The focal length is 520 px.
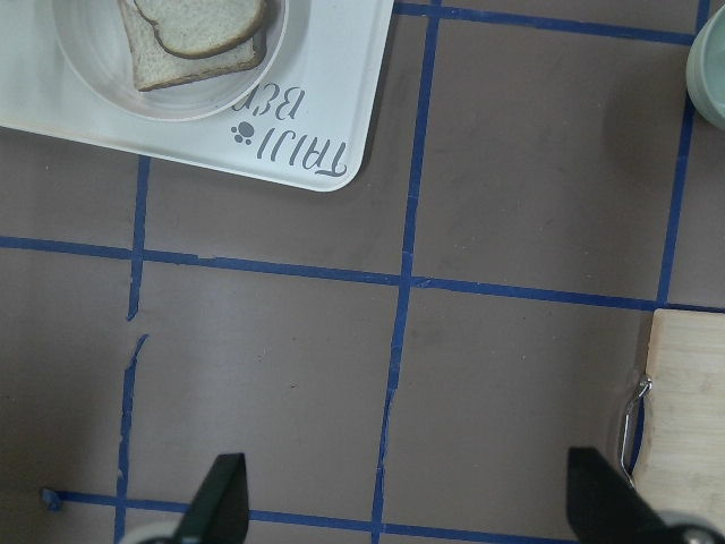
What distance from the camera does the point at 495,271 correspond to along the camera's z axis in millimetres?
480

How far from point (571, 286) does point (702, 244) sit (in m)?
0.126

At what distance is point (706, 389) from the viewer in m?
0.475

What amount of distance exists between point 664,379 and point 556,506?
6.18 inches

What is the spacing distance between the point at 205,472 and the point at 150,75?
363 millimetres

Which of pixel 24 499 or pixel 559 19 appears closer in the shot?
pixel 559 19

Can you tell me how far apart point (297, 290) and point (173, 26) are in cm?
24.7

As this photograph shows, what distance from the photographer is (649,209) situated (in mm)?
476

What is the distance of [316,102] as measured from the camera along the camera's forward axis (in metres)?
0.465

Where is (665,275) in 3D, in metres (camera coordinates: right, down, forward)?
(0.273, 0.007, 0.481)

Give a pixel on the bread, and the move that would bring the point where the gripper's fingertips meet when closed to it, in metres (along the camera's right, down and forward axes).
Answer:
[203,24], offset (-0.150, -0.265, 0.279)

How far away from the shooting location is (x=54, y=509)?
1.628 ft

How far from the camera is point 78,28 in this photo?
458mm

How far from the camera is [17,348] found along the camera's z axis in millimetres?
479

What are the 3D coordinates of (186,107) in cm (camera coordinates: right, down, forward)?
(-16.3, -14.4, 46.5)

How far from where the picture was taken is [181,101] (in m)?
0.465

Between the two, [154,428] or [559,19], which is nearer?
[559,19]
